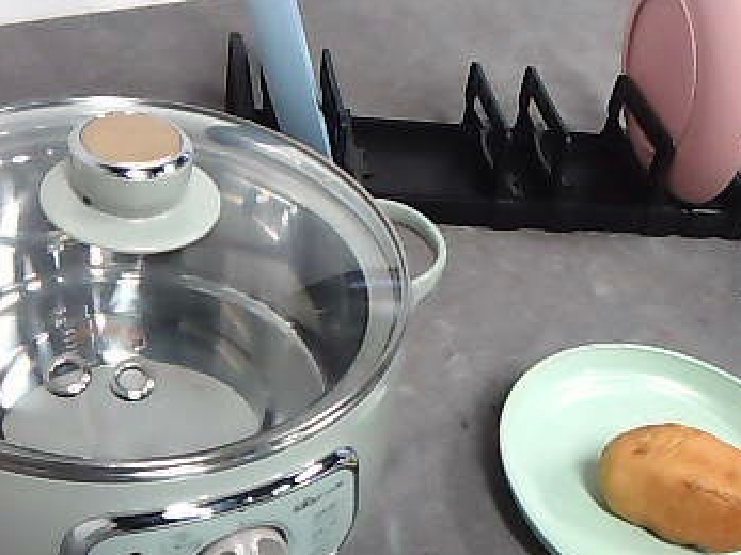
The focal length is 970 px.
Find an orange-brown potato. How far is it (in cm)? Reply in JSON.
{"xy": [688, 487], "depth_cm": 50.9}
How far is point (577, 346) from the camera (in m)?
0.655
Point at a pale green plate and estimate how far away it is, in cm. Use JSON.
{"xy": [562, 408], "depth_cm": 59.8}
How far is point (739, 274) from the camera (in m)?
0.751
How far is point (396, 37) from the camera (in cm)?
94.6
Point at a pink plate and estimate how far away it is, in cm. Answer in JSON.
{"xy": [695, 84], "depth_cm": 66.9}
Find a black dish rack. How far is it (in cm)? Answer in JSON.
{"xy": [562, 188], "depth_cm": 74.7}
